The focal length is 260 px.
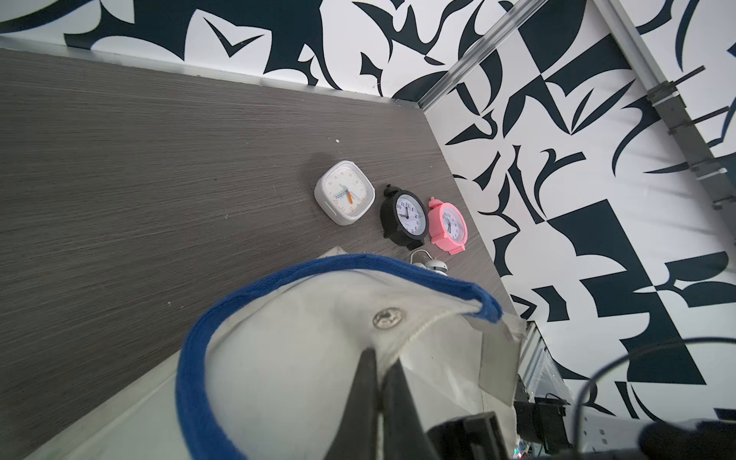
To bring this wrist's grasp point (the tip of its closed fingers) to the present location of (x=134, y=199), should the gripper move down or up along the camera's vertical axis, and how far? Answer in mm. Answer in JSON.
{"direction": "up", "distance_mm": 73}

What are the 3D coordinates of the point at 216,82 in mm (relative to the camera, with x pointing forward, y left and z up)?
(407, 251, 206)

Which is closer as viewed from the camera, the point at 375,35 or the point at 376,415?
the point at 376,415

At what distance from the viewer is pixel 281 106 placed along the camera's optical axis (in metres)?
0.473

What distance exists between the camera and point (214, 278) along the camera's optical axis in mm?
310

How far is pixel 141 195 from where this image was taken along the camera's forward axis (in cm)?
29.4

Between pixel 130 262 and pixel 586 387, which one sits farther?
pixel 586 387

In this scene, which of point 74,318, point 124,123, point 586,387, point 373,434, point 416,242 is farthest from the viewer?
point 586,387

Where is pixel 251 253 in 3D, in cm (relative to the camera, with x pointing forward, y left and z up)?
(34.6, 16.5, -4.0)

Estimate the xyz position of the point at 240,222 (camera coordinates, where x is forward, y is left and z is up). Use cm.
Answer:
(35.2, 18.2, -0.2)

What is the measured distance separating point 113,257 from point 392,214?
387mm

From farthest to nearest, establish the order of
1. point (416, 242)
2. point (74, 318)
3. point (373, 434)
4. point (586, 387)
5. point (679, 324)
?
point (586, 387) → point (679, 324) → point (416, 242) → point (74, 318) → point (373, 434)

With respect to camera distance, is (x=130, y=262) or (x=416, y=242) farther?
(x=416, y=242)

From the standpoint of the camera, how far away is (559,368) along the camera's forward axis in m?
0.747

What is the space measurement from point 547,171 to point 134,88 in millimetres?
837

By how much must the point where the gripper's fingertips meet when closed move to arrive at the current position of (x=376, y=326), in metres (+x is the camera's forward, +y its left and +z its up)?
(0.002, -0.001, 0.013)

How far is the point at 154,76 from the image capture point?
35.1cm

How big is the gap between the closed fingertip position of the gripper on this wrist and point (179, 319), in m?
0.282

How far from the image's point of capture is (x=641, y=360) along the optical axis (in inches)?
24.23

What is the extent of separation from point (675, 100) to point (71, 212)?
928 mm

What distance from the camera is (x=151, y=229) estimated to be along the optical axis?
0.946 ft

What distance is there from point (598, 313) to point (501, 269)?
0.243 meters

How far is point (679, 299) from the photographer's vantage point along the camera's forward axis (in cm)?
55.2

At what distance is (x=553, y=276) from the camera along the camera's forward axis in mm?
712

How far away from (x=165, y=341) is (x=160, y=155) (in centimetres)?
20.7

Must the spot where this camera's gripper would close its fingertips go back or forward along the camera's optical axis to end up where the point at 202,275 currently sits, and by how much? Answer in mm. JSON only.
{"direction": "forward", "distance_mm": 208}

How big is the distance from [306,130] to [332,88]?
0.179 metres
